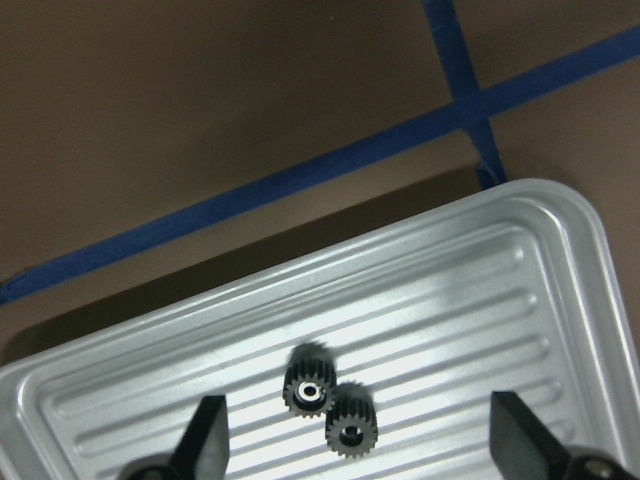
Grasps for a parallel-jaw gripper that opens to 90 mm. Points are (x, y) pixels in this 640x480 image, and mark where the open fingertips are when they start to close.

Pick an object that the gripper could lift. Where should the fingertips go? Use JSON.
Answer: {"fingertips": [[284, 415], [328, 346]]}

